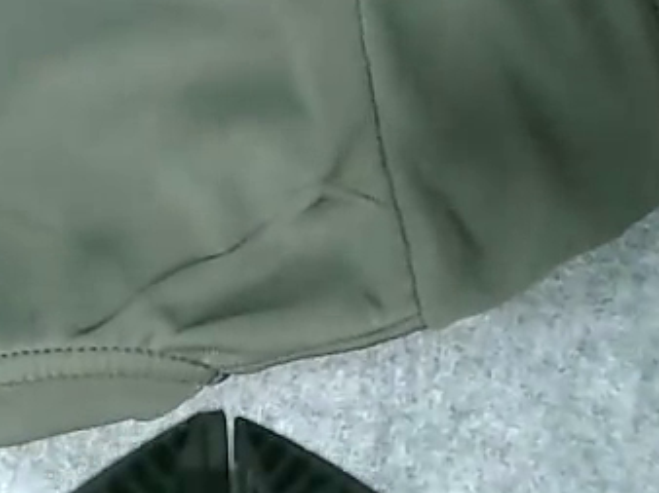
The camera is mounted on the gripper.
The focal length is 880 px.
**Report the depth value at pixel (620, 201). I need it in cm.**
approx. 18.8 cm

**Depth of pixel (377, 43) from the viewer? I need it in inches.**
approx. 7.6 in

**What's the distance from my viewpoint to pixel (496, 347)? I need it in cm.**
approx. 20.3 cm

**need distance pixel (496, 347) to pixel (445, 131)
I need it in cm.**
approx. 5.1 cm

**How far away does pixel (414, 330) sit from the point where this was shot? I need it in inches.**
approx. 7.9 in

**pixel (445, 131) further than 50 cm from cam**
no

